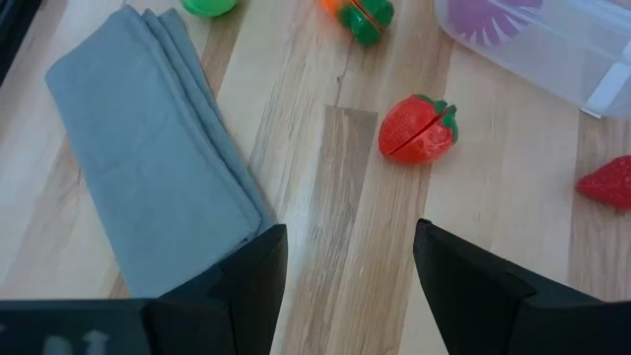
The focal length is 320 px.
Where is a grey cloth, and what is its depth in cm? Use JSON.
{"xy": [182, 210], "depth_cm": 22.3}
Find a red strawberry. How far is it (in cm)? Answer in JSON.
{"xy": [605, 185], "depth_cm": 18.4}
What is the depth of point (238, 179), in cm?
22.9
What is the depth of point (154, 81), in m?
0.255
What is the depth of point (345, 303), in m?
0.208
